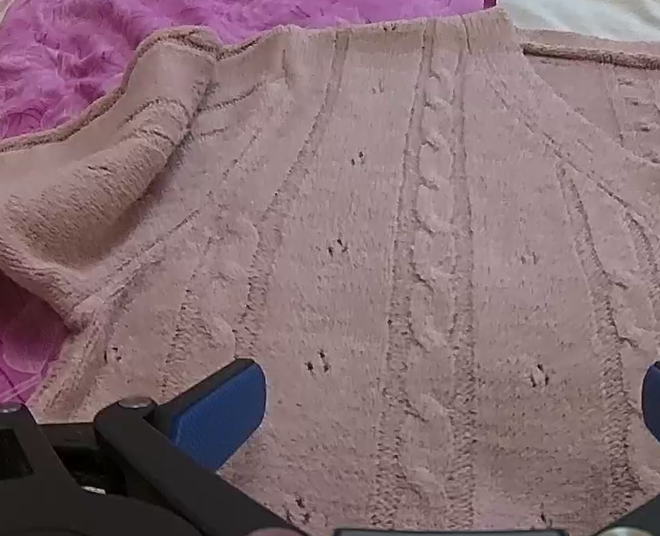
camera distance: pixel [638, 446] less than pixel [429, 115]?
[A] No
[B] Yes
[B] Yes
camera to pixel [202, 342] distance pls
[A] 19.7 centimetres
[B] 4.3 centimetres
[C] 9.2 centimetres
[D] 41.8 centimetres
[A] 19.7 centimetres
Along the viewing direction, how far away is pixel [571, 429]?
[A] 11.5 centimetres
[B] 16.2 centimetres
[B] 16.2 centimetres
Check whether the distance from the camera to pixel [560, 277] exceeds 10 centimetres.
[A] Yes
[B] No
[A] Yes
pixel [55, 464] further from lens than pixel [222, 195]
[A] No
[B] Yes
[A] No
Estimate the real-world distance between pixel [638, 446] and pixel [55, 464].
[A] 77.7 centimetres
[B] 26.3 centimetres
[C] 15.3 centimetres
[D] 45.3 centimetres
[C] 15.3 centimetres
